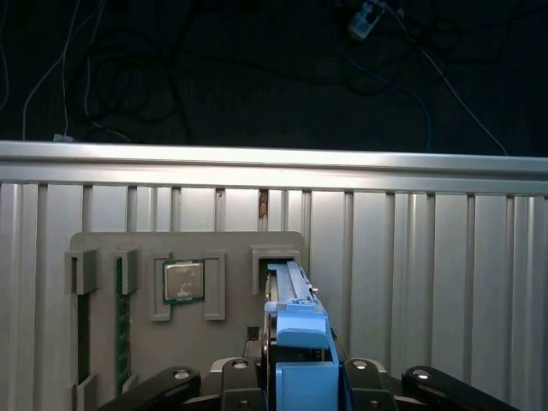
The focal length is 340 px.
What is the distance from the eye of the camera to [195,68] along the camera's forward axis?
1.12 m

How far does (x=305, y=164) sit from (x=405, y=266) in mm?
136

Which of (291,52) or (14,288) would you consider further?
(291,52)

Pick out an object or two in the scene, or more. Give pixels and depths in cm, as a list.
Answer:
- disk [291,291]: 17.6 cm

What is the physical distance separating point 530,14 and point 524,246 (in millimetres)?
1279

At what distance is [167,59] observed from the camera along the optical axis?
111.4 centimetres

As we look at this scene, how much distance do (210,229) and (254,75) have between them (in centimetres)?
93.9

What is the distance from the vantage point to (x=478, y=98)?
1.16m

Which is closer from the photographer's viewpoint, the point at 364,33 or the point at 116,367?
the point at 116,367

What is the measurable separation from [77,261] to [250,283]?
0.483 feet

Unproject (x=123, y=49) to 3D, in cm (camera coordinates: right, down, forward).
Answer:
(-49.9, -53.3, 111.1)

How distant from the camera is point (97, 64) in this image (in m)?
1.11

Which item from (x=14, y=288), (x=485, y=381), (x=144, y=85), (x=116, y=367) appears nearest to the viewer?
(x=116, y=367)

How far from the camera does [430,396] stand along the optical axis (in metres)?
0.10

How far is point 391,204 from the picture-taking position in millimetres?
323

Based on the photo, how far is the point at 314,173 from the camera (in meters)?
0.32

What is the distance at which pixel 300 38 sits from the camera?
1134 mm

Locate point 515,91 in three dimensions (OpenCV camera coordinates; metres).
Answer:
(0.844, -0.415, 1.168)
